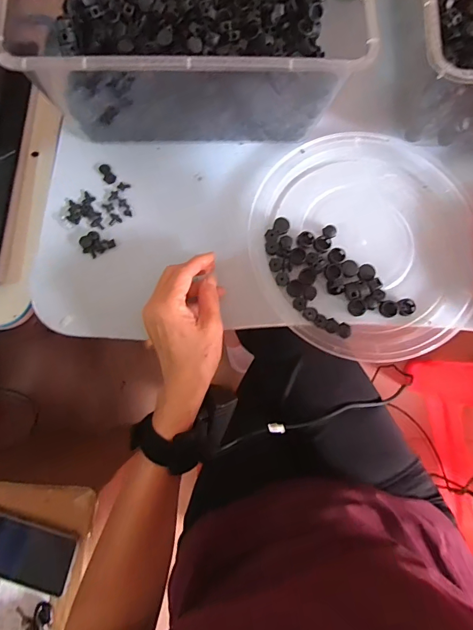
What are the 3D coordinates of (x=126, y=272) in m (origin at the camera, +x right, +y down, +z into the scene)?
(-0.111, -0.046, 0.395)

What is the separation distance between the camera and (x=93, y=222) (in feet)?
1.310

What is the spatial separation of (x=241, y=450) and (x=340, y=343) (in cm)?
18.6

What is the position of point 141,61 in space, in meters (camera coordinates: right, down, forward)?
(-0.071, -0.192, 0.270)

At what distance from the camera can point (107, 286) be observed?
1.286 feet

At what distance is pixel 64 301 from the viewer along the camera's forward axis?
1.278 ft

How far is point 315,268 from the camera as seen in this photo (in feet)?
1.302

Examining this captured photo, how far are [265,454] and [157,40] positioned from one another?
472 mm

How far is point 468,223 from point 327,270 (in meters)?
0.157

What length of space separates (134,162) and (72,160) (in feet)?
0.218

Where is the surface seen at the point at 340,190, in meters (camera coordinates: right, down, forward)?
(0.112, -0.137, 0.411)

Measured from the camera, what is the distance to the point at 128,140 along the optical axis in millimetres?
406

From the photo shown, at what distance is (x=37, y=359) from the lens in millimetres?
1058

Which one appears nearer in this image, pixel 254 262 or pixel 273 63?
pixel 273 63

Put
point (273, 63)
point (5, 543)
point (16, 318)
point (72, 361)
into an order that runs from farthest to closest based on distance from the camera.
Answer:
1. point (72, 361)
2. point (5, 543)
3. point (16, 318)
4. point (273, 63)

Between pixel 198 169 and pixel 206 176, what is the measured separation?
1.2cm

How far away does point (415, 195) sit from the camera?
41.8cm

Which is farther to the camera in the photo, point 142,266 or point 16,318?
point 16,318

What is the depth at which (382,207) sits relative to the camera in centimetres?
41.7

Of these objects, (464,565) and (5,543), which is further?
(5,543)

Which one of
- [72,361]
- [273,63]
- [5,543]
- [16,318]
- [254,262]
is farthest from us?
[72,361]

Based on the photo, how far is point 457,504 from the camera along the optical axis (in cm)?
89.1

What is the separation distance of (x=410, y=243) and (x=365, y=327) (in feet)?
0.342
